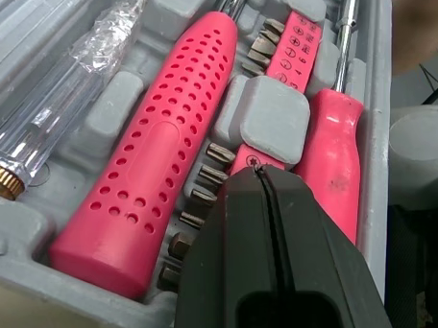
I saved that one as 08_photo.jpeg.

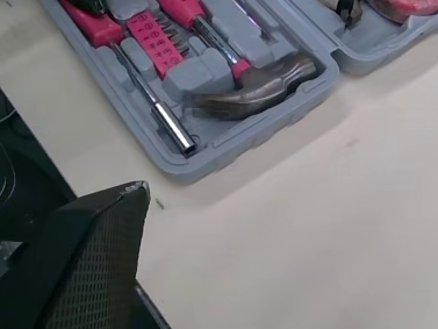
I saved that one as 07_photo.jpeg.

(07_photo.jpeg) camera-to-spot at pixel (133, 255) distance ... 9 cm
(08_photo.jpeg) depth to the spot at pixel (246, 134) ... 11 cm
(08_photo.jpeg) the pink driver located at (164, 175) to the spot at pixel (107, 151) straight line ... 2 cm
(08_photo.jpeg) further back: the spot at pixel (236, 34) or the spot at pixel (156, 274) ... the spot at pixel (236, 34)
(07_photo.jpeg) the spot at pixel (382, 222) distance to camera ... 24 cm
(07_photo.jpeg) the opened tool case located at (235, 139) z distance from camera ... 25 cm
